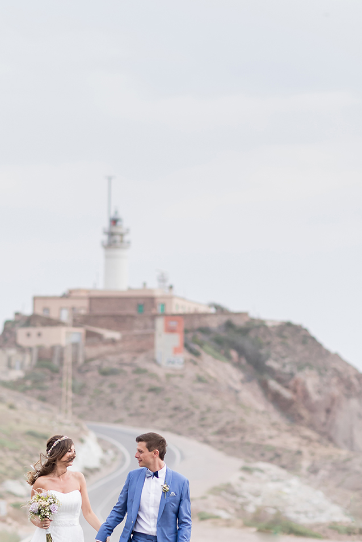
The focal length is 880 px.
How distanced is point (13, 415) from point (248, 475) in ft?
57.1

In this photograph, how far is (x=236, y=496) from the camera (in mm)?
53535

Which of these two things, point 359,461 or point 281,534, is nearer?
point 281,534

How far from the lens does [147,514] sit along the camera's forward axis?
704 centimetres

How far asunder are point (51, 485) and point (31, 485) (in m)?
0.24

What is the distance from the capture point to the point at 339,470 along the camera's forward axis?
71.3 metres

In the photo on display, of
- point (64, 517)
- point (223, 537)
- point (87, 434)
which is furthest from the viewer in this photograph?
point (87, 434)

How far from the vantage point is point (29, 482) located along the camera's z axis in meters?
7.19

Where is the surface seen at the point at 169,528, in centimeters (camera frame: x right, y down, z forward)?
(-9, 206, 698)

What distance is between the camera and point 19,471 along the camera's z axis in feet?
149

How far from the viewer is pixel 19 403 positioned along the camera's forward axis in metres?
74.4

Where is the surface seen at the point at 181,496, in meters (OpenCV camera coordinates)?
(0.01, 1.84, 7.12)

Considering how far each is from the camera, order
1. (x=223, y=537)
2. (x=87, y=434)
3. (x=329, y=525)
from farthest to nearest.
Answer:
(x=87, y=434)
(x=329, y=525)
(x=223, y=537)

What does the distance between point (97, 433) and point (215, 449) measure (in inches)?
409

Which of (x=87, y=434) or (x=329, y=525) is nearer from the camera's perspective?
(x=329, y=525)

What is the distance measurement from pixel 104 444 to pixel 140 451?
6457 cm

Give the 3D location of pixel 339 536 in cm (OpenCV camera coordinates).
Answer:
(783, 1311, 4294)

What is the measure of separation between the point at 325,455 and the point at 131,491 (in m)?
72.1

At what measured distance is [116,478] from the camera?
5686cm

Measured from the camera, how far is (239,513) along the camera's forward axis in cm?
4923

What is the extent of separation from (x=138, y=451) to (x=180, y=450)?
6515cm

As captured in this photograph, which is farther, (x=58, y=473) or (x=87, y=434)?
(x=87, y=434)

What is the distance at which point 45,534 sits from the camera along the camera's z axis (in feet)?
23.1
